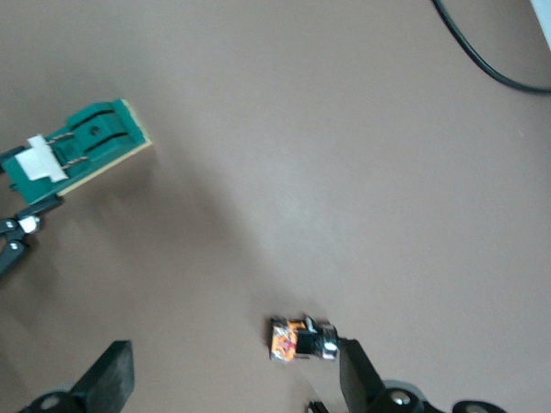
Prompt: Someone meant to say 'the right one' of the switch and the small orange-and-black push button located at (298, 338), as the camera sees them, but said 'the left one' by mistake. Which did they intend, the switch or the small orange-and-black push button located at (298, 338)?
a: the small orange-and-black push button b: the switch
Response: a

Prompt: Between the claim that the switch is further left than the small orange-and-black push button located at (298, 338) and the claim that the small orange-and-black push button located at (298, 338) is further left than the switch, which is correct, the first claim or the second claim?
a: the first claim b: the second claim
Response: a

